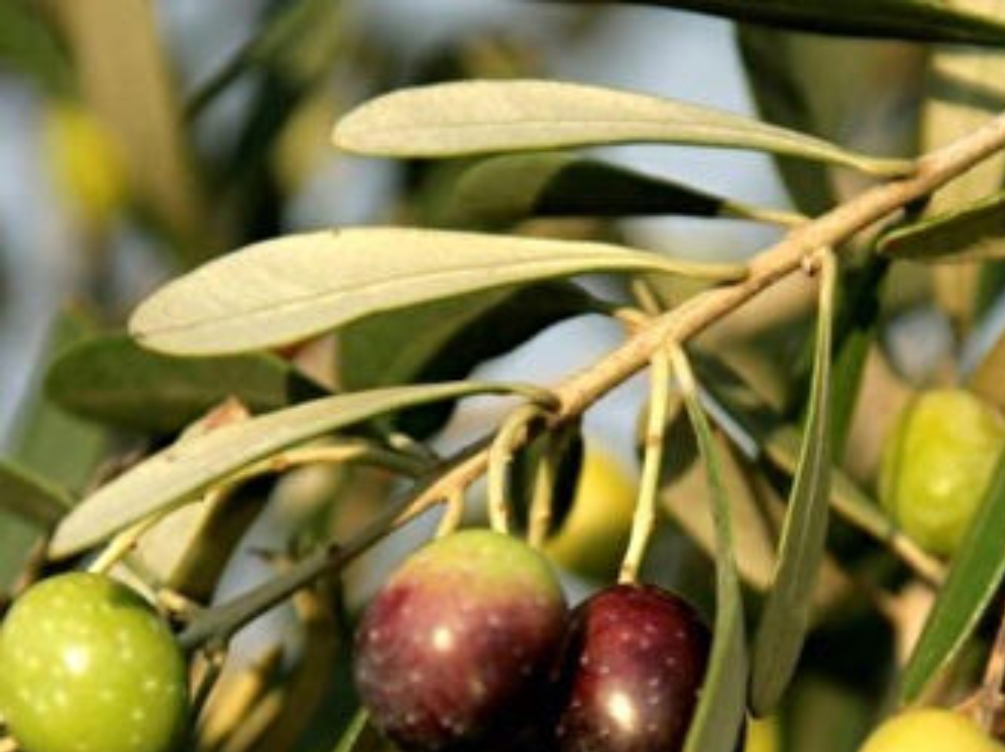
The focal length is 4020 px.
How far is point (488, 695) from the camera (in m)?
0.325
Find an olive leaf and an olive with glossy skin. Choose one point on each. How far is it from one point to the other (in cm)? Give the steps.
Olive leaf: at (360, 284), depth ≈ 34.7 cm
Olive with glossy skin: at (631, 707), depth ≈ 32.9 cm
Offset across the image ≈ 4.3 cm
Depth offset = 34.7 − 32.9 = 1.8 cm
Total distance = √(offset across the image² + depth offset²) = √(4.3² + 1.8²) = 4.7 cm
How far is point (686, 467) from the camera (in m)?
0.426
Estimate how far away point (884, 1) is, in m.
0.379
